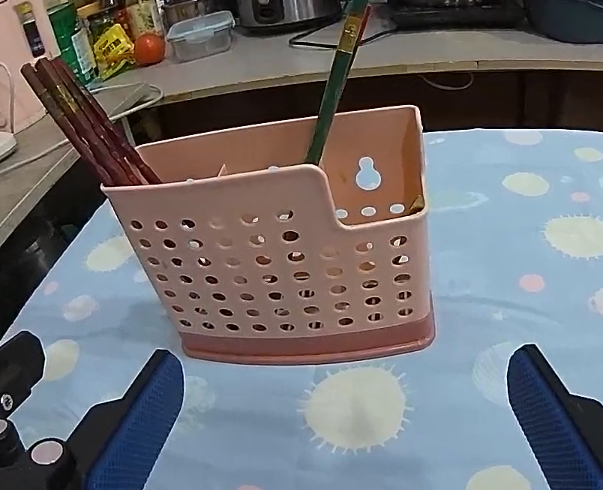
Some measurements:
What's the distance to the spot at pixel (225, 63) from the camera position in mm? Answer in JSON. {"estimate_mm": 848}
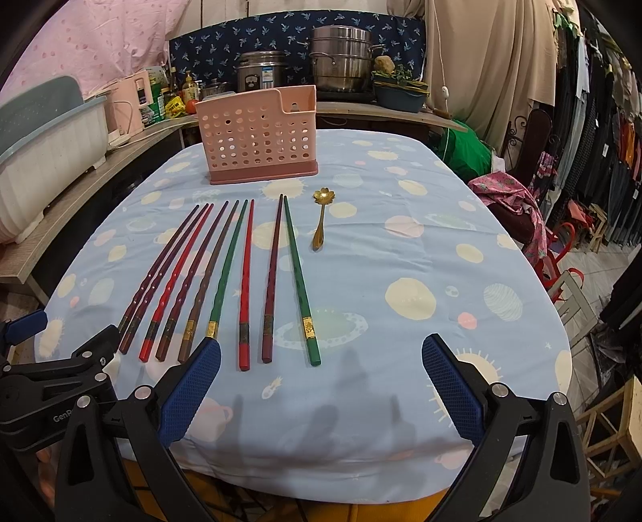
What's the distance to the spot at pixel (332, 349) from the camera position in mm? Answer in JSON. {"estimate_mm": 180}
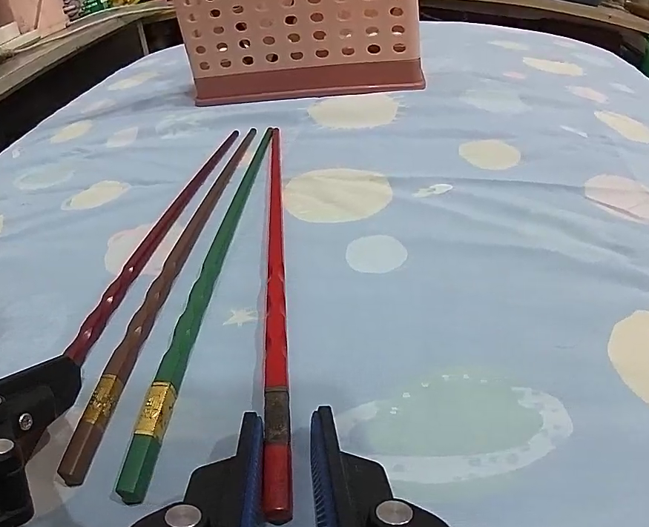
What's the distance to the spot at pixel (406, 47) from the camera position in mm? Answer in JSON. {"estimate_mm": 312}
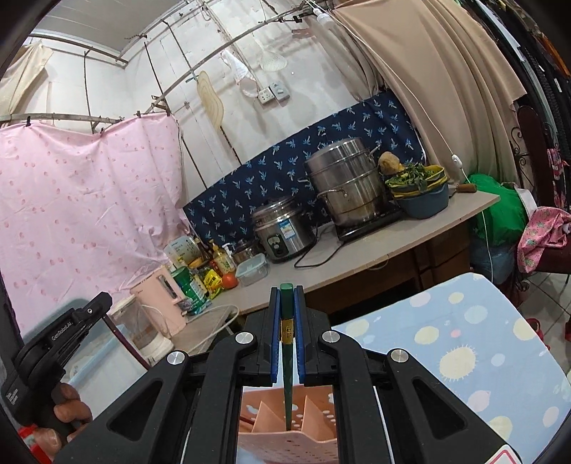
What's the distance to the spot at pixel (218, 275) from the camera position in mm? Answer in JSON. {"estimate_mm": 1086}
